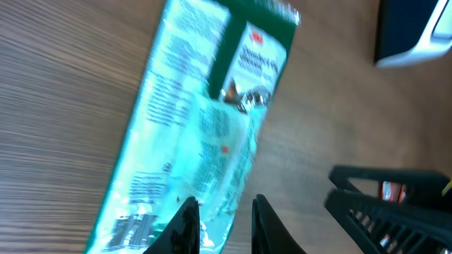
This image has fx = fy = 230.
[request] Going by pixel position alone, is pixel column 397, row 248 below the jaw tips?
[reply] Yes.
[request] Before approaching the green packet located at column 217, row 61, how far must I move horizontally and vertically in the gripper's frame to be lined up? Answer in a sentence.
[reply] You'd move 0.008 m left and 0.035 m up.
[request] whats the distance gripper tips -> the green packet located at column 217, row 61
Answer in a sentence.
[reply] That's about 0.147 m.
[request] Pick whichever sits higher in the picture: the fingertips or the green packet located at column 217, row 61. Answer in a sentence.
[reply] The green packet located at column 217, row 61 is higher in the picture.
